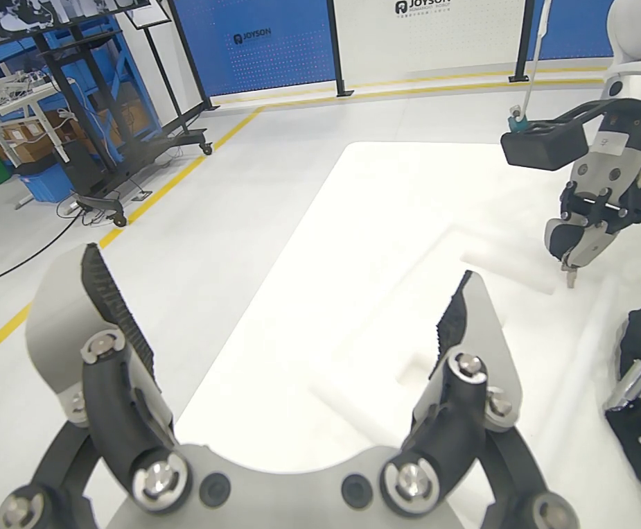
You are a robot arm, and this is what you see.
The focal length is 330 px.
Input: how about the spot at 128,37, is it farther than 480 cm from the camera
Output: No.
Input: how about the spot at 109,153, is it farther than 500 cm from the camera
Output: No.
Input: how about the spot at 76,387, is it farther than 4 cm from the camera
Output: Yes.
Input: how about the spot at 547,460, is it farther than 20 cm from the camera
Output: Yes.
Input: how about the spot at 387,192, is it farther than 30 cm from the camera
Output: Yes.
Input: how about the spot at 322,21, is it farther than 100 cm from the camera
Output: Yes.
